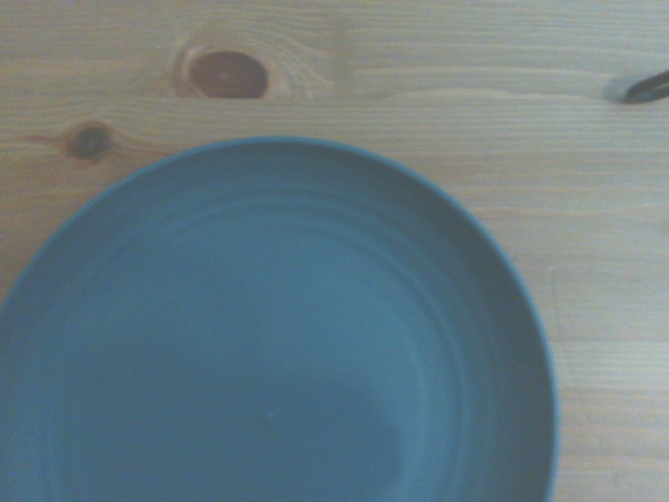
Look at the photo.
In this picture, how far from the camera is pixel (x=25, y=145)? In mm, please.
Around 242 mm.
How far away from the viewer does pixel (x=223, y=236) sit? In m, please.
Close to 0.232 m.
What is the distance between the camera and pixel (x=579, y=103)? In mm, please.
244 mm.
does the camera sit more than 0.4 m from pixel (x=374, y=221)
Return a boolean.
false
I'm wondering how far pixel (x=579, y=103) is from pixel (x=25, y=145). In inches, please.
Approximately 8.3 in.
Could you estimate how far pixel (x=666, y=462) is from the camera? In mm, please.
Roughly 230 mm.
